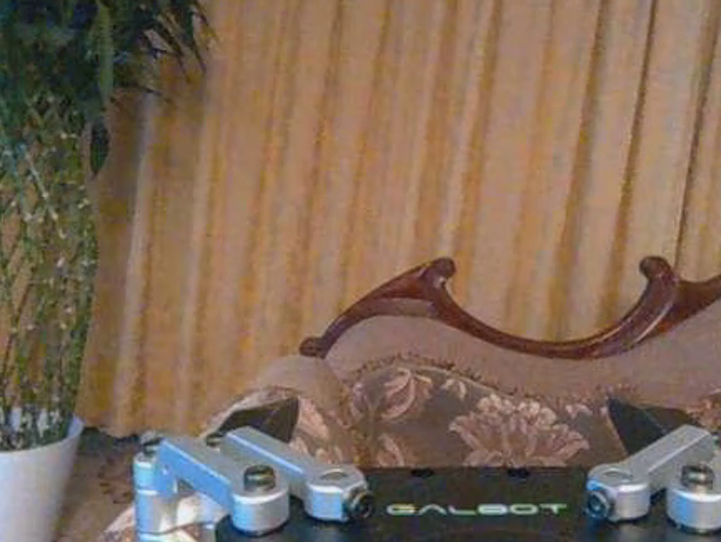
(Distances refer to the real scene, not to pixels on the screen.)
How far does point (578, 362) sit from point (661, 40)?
113.4 cm

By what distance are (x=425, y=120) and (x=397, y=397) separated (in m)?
1.073

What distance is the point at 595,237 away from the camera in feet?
6.986

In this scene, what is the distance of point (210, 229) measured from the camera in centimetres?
232.0

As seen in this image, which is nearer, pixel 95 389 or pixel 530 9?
pixel 530 9

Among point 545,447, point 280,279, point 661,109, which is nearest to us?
point 545,447

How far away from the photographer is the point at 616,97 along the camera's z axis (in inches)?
81.71

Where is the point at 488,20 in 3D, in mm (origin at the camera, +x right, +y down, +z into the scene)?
(425, -828, 2119)

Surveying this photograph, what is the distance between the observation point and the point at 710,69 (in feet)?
6.756

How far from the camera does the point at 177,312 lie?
2.354 m

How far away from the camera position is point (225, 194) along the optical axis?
2.310 meters

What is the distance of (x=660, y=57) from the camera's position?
2041 mm

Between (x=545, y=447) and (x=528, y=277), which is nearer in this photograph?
(x=545, y=447)

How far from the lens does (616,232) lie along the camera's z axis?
2.120 metres

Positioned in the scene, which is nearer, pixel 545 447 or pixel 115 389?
pixel 545 447

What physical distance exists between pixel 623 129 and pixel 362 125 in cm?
87.1

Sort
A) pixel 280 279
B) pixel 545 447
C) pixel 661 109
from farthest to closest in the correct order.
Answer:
1. pixel 280 279
2. pixel 661 109
3. pixel 545 447

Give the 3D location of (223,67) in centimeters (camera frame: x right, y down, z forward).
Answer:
(-45.8, -68.9, 225.3)

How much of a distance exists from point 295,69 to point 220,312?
0.882 m

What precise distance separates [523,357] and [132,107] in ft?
5.085

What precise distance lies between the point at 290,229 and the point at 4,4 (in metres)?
1.078

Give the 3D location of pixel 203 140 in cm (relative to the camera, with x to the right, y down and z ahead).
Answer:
(-52.9, -44.5, 228.6)

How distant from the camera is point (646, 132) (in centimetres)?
207.3
